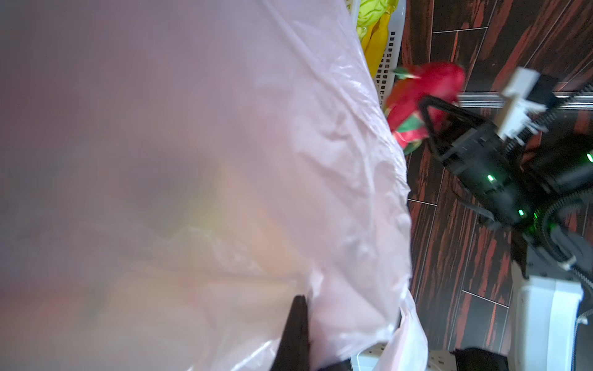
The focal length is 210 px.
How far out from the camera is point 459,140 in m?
0.25

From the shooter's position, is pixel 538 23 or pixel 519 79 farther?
pixel 538 23

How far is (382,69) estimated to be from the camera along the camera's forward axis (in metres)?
0.45

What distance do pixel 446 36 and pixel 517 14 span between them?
0.12 metres

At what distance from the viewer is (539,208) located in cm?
26.4

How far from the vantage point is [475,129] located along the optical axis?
0.802ft

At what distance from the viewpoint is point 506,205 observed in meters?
0.28

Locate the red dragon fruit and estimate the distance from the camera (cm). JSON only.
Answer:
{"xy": [426, 83], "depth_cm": 27.4}

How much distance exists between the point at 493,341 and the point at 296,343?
2.748ft

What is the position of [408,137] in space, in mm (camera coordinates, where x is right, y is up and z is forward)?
(151, 71, 305)

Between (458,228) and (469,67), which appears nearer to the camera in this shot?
(469,67)

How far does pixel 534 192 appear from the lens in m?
0.27

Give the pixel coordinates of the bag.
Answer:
(225, 161)

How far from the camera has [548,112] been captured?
0.25 m

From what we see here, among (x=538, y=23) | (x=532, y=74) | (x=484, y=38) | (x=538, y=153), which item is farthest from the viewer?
(x=484, y=38)

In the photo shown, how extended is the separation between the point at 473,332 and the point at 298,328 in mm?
820

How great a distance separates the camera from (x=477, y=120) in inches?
9.62

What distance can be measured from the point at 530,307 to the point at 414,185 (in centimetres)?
49.6

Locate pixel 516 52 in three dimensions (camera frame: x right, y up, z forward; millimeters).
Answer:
(509, 309, 501)
